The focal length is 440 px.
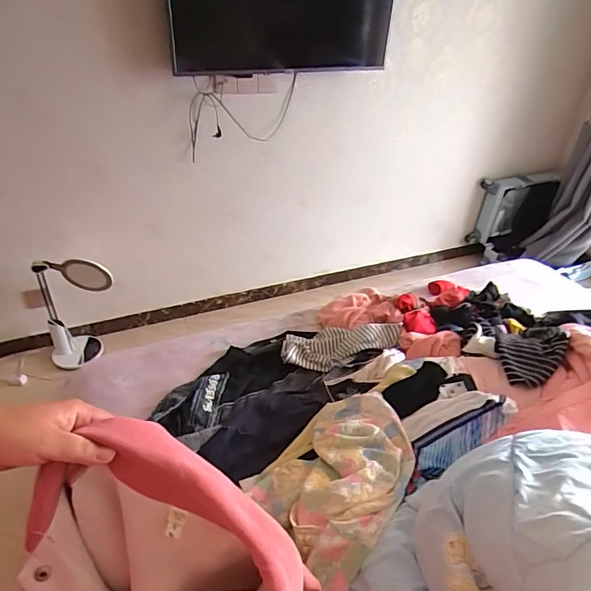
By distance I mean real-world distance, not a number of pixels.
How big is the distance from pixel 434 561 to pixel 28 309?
1736 mm

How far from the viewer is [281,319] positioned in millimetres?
1395

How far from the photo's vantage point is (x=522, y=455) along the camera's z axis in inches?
24.93

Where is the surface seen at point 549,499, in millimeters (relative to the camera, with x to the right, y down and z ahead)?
(309, 248, 537)

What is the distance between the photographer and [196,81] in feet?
5.052

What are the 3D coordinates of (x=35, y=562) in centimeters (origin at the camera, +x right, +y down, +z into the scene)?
(-23.6, 24.1, 40.0)

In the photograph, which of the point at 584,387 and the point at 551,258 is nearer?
the point at 584,387

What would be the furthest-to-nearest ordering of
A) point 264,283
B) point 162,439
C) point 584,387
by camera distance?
1. point 264,283
2. point 584,387
3. point 162,439

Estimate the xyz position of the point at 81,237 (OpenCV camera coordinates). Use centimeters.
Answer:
(-81.3, -22.0, 167.5)

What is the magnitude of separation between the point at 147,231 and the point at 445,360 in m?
1.213

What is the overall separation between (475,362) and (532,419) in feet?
0.683

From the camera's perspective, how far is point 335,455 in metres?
0.887

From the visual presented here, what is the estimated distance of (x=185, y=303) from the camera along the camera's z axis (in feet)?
6.759

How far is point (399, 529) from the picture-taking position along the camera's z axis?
750mm

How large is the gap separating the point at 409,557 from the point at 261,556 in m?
0.387

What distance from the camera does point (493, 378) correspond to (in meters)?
0.989

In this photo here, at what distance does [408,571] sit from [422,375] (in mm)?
437

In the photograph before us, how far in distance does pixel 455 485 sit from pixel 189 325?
1.629 meters

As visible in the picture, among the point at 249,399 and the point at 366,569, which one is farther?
the point at 249,399

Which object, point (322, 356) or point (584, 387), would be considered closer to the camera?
point (584, 387)

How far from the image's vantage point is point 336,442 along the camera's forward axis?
2.975ft

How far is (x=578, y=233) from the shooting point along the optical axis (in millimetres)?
2183

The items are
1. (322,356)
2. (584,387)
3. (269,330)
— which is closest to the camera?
(584,387)
